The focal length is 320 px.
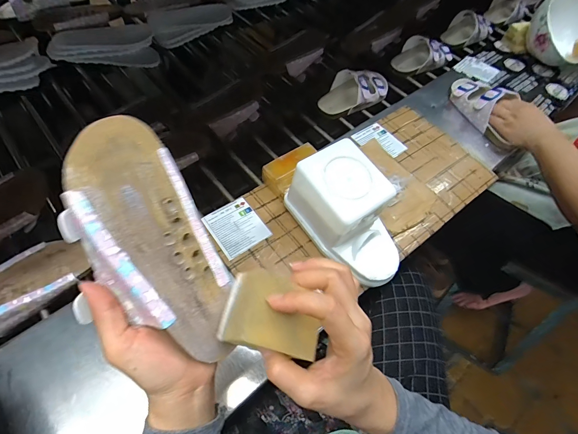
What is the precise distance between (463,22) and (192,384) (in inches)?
45.16

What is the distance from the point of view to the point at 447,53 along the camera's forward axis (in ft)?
2.791

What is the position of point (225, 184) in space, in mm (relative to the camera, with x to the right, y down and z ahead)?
(-118, -61, 588)

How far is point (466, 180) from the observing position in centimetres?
58.3

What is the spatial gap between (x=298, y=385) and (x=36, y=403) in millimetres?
333

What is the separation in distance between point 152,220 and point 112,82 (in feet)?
2.112

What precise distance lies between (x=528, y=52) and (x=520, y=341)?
0.949 metres

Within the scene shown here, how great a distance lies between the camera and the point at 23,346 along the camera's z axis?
1.281ft

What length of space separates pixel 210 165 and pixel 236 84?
225mm

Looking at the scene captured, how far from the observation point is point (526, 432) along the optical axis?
1.205 meters

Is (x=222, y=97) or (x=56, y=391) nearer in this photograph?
(x=56, y=391)

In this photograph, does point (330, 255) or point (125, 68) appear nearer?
point (330, 255)

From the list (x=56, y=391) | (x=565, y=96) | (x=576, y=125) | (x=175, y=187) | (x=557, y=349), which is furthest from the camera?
(x=557, y=349)

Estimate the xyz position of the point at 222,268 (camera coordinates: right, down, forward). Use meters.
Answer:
(-0.058, 0.045, 0.279)

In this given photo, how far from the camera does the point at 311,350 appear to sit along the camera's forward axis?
0.749ft

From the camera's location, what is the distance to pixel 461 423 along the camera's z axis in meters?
0.292

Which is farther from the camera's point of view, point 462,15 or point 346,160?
point 462,15

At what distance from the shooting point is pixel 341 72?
2.333ft

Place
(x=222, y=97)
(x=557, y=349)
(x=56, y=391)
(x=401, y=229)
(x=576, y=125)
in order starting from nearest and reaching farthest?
(x=56, y=391)
(x=401, y=229)
(x=222, y=97)
(x=576, y=125)
(x=557, y=349)

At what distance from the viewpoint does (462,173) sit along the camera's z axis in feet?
1.937

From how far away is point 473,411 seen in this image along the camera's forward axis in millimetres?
1090

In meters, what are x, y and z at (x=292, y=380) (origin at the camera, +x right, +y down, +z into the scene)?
(0.002, 0.115, 0.225)

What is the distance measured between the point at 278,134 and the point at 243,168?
12.1 centimetres
